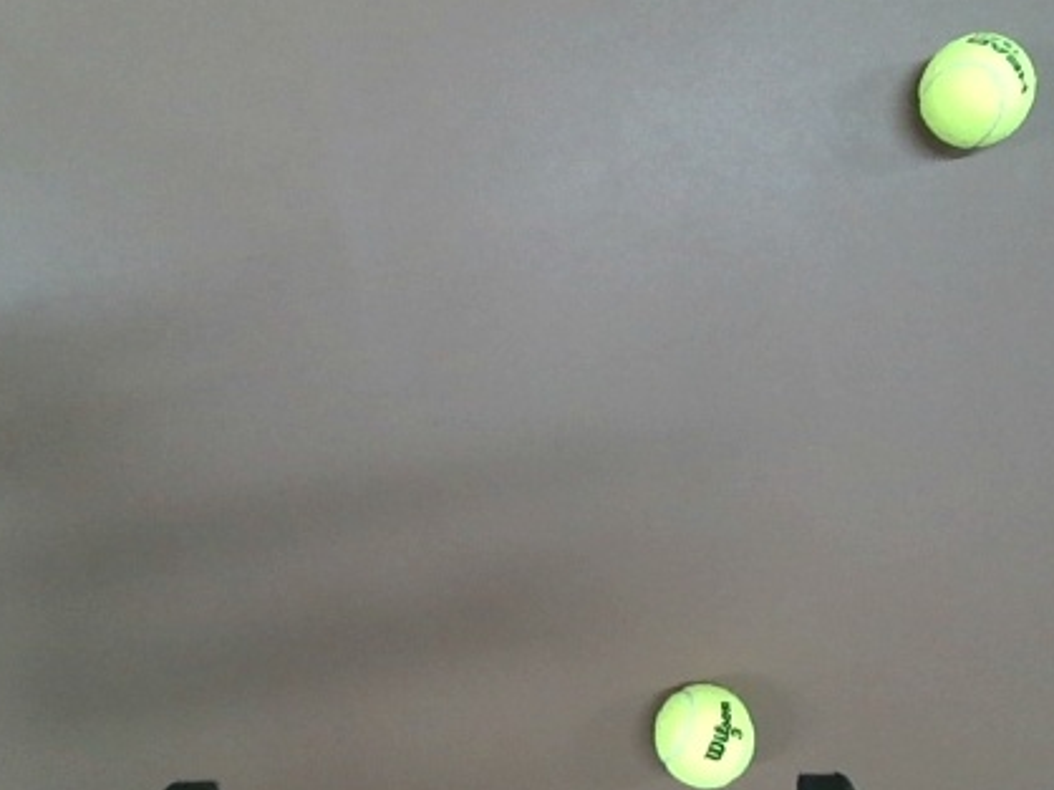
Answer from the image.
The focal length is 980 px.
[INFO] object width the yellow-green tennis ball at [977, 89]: 6.6 cm
